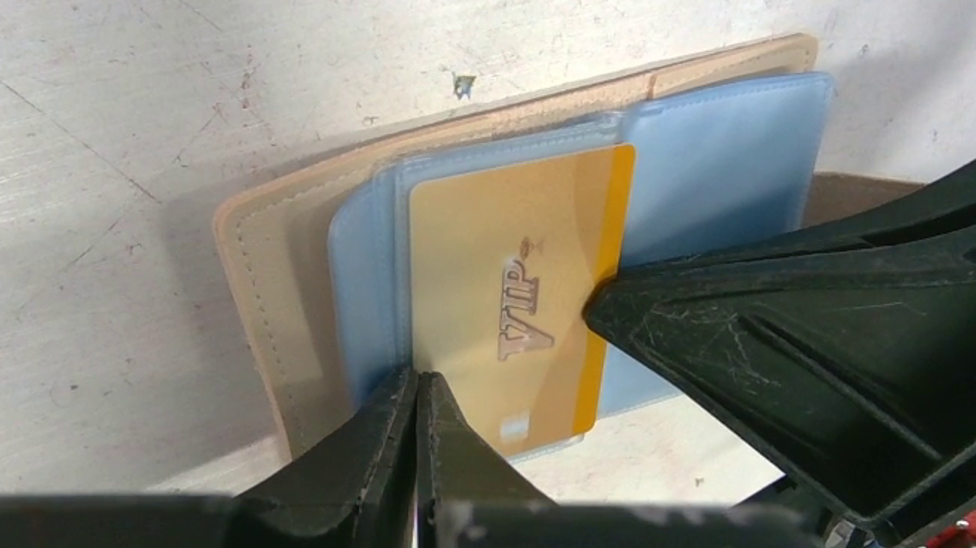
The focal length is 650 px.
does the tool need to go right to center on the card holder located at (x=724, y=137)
yes

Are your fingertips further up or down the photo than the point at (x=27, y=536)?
up

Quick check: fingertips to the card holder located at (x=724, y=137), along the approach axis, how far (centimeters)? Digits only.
4.9

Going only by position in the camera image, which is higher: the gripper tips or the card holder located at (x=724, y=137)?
the card holder located at (x=724, y=137)

